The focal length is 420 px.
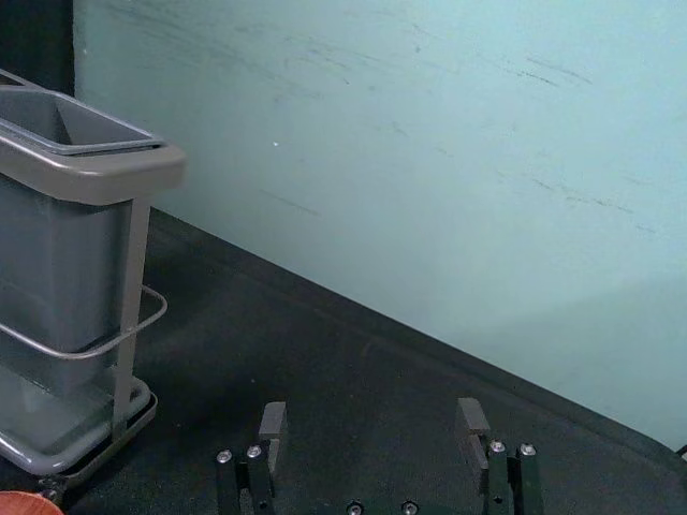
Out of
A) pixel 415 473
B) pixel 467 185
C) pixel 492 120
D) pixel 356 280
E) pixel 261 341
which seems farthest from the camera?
pixel 356 280

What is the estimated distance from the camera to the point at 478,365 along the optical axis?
1.301 ft

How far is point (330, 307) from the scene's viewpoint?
408 millimetres

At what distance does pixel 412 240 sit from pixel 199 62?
46.8 cm

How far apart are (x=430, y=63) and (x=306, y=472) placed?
1.832 ft

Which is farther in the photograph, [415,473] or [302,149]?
[302,149]

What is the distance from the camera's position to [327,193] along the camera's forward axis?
71.8cm

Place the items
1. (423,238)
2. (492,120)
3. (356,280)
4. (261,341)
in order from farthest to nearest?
(356,280) → (423,238) → (492,120) → (261,341)

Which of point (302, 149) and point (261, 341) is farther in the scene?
point (302, 149)

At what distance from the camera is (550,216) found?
2.047 ft

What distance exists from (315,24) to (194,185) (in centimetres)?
35.7

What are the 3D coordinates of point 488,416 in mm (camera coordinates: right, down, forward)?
(118, 128, 340)

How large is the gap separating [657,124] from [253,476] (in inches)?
25.65

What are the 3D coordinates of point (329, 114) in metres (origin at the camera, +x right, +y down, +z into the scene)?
(-0.021, -0.229, 0.671)

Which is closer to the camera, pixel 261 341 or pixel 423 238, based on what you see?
pixel 261 341

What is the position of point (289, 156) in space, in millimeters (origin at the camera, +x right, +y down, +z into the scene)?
(-90, -173, 715)

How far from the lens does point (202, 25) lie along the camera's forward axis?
683mm

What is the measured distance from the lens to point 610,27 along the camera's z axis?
0.526 m

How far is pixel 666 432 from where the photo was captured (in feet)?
2.260

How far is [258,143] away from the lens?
0.725m

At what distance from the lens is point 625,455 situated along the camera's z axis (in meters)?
0.346

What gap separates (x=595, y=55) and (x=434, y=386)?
1.590 ft

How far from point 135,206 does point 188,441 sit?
150 mm
